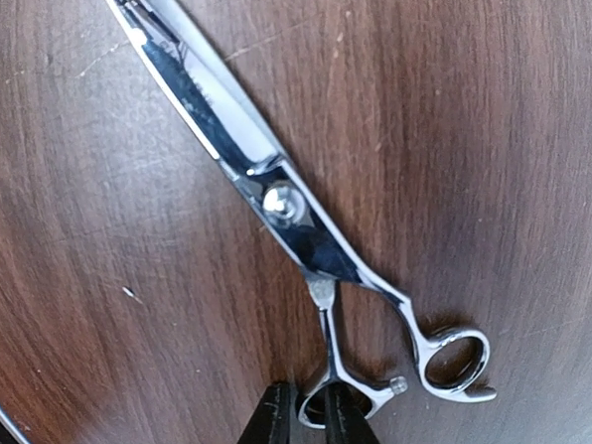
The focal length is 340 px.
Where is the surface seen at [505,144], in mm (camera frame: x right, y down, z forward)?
(48, -18, 66)

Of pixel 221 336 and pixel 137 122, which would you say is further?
pixel 221 336

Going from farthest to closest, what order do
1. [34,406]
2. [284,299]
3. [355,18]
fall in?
[34,406] > [284,299] > [355,18]

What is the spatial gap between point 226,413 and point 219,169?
0.080m

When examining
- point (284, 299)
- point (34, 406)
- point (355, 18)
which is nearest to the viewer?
point (355, 18)

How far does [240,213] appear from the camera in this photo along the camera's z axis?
7.2cm

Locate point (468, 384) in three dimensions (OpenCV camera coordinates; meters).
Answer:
(0.054, 0.052, 0.089)

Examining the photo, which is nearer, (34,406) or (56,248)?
(56,248)

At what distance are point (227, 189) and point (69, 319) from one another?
6.8cm

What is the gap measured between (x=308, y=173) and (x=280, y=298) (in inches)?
1.23

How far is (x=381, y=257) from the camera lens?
0.076 m

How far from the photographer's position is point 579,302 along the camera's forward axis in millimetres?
85

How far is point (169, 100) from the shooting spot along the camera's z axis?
63 mm

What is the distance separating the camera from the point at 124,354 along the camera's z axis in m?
0.088

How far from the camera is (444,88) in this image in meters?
0.062

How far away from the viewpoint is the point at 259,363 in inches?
3.47

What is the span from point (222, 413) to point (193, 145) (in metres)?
0.085

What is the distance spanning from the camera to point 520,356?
9.2 centimetres

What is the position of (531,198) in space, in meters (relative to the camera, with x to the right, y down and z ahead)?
(0.060, -0.006, 0.071)

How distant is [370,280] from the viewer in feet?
0.250

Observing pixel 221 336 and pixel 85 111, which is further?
pixel 221 336

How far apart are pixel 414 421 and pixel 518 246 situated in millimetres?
72

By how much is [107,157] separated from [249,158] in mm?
33
